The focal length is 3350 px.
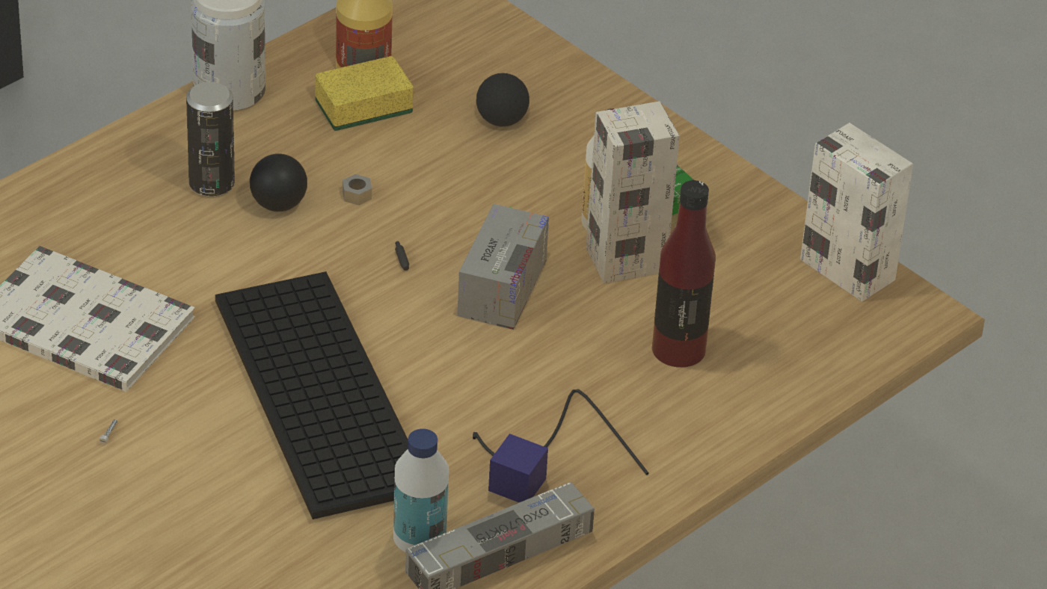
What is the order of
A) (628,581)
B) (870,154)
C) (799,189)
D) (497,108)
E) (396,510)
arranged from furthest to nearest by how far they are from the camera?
(799,189), (628,581), (497,108), (870,154), (396,510)

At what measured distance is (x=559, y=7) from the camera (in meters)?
5.406

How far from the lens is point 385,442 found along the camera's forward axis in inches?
140.00

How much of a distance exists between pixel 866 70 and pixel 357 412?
193.6 centimetres

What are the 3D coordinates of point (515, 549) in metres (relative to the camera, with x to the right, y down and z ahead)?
(-0.008, 0.262, 3.436)

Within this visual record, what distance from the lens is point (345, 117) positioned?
3960 mm

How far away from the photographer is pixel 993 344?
484.2 centimetres

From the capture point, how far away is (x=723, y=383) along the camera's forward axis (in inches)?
144.48

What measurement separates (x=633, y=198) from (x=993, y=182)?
1.532 metres

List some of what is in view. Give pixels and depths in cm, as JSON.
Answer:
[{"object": "sponge", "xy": [363, 93], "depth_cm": 396.0}, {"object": "box", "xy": [631, 190], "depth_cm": 370.2}]

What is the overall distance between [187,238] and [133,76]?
4.775ft

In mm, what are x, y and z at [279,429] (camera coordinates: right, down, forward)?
(-260, 144, 3565)

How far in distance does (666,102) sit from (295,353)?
1690 mm

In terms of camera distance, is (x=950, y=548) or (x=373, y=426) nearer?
(x=373, y=426)

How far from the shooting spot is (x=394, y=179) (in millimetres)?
3907

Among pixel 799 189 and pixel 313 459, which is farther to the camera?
pixel 799 189

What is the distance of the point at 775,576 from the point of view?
176.25 inches

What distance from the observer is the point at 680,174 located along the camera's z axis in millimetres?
3893
